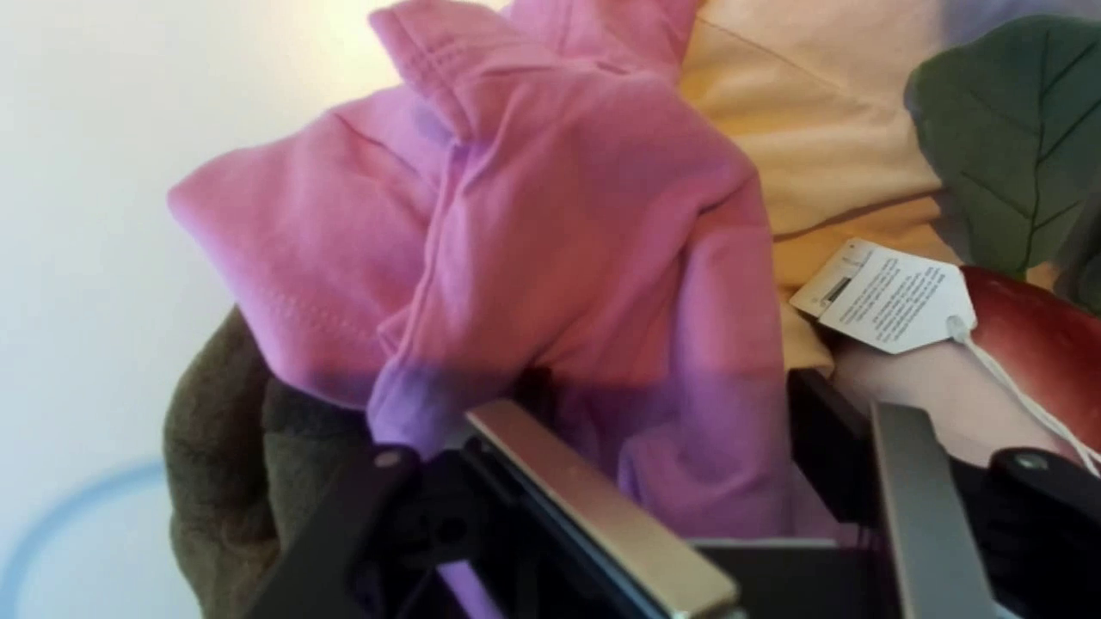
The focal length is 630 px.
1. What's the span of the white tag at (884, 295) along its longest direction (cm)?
approximately 4.9 cm
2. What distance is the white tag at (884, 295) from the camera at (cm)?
approximately 18.8 cm
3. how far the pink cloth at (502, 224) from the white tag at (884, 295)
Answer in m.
approximately 0.131 m
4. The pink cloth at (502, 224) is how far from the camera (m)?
approximately 0.115 m
